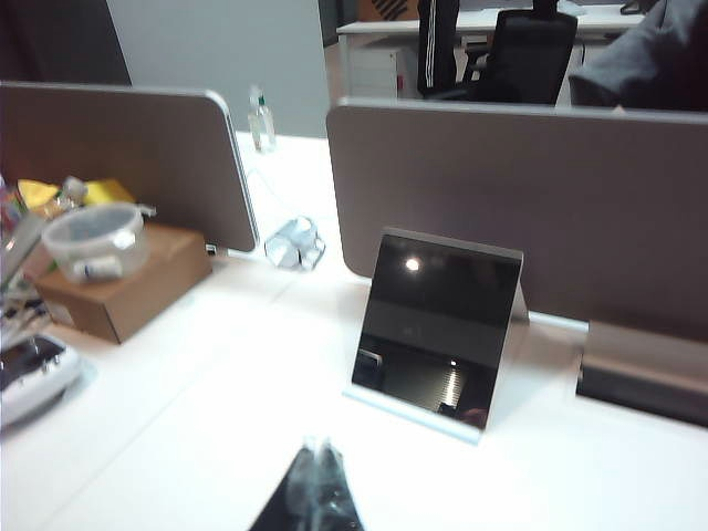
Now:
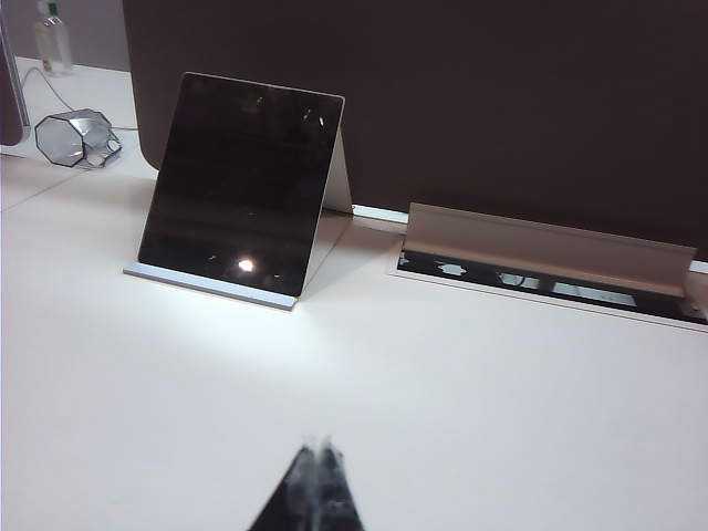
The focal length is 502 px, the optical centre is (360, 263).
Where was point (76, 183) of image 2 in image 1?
[297, 288]
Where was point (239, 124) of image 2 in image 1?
[429, 275]
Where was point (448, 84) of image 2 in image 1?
[628, 226]
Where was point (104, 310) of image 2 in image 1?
[333, 436]
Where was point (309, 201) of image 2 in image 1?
[491, 346]
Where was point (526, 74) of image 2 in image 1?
out of view
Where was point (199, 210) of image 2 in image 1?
[398, 347]
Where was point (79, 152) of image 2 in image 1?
[296, 258]
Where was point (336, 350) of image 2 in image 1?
[521, 496]
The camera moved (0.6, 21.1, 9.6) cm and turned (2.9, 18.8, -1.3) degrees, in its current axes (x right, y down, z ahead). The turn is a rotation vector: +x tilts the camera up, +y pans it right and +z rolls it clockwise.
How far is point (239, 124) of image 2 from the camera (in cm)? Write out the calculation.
Match in image 1: (429, 275)
Lens distortion: small
Without the rotation = (429, 275) rotated by (-2.9, -18.8, 1.3) degrees = (262, 301)
Parallax in y = 301 − 124 = 177 px
Pixels from centre = 301 − 263 = 38 px
Depth = (focal length × move down − pixels from centre × move ahead) ÷ parallax = (502 × 21.1 − 38 × 9.6) ÷ 177 = (10592.2 − 364.8) ÷ 177 = 10227.4 ÷ 177 = 57.8 cm
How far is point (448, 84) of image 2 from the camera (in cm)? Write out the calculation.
Match in image 1: (628, 226)
Lens distortion: small
Without the rotation = (628, 226) rotated by (-2.9, -18.8, 1.3) degrees = (442, 258)
Parallax in y = 258 − 84 = 174 px
Pixels from centre = 258 − 263 = -5 px
Depth = (focal length × move down − pixels from centre × move ahead) ÷ parallax = (502 × 21.1 − (-5) × 9.6) ÷ 174 = (10592.2 − (-48)) ÷ 174 = 10640.2 ÷ 174 = 61.2 cm
